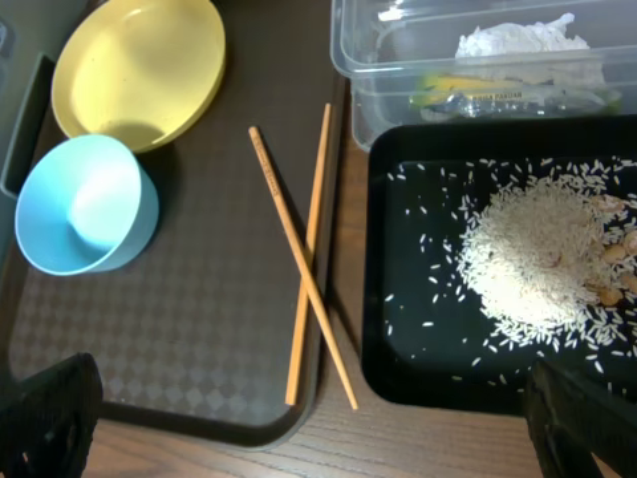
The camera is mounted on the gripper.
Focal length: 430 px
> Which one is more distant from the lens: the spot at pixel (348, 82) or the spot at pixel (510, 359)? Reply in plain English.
The spot at pixel (348, 82), it's more distant.
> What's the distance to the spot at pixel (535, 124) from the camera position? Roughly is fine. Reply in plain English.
293 mm.
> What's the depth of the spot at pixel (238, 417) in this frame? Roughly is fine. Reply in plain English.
Roughly 316 mm from the viewpoint.
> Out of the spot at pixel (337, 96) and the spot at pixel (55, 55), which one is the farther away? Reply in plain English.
Farther: the spot at pixel (55, 55)
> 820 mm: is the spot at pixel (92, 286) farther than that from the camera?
no
